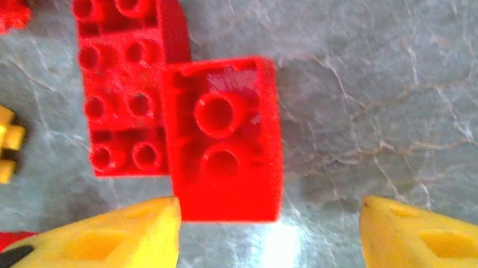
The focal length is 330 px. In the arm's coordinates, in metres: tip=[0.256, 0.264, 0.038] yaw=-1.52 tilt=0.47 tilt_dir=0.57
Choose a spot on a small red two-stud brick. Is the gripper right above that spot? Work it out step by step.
Small red two-stud brick: at (223, 138)
Going straight down, the gripper lands at: (271, 210)
Offset right in the image: about -0.015 m
Offset up in the image: about 0.020 m
Image right, in the arm's axes = (cos(yaw), sin(yaw)) = (cos(-1.52), sin(-1.52)) = (0.051, -0.999)
Image up, in the arm's axes = (-sin(yaw), cos(yaw)) = (0.999, 0.051)
Move = offset right * image right + offset up * image up = -0.015 * (0.051, -0.999) + 0.020 * (0.999, 0.051) = (0.019, 0.016) m
Target = tip + move = (0.256, 0.264) + (0.019, 0.016) = (0.275, 0.280) m
Distance to move = sqrt(0.019^2 + 0.016^2) = 0.025 m
Lined up (within 0.02 m)? 0.025 >= 0.02, so no
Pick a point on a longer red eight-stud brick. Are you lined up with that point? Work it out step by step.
Longer red eight-stud brick: at (125, 77)
Going straight down, the gripper lands at: (271, 210)
Offset right in the image: about -0.047 m
Offset up in the image: about 0.038 m
Image right, in the arm's axes = (cos(yaw), sin(yaw)) = (cos(-1.52), sin(-1.52)) = (0.051, -0.999)
Image up, in the arm's axes = (-sin(yaw), cos(yaw)) = (0.999, 0.051)
Move = offset right * image right + offset up * image up = -0.047 * (0.051, -0.999) + 0.038 * (0.999, 0.051) = (0.036, 0.049) m
Target = tip + move = (0.256, 0.264) + (0.036, 0.049) = (0.292, 0.313) m
Distance to move = sqrt(0.036^2 + 0.049^2) = 0.061 m
Lined up (within 0.02 m)? 0.061 >= 0.02, so no
